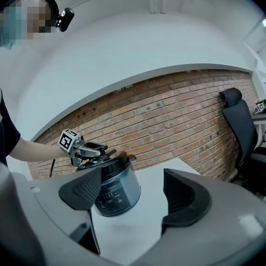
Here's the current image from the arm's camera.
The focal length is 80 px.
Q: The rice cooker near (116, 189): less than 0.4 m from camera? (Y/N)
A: Y
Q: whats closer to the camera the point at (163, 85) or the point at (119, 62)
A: The point at (119, 62)
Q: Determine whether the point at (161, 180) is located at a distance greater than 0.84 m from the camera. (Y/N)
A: N
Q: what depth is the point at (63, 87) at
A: 0.530 m
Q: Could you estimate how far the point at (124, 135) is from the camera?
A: 0.627 m
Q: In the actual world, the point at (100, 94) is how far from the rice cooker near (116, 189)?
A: 0.639 m
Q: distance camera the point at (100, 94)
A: 0.568 m
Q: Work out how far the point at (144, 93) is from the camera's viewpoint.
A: 0.605 m
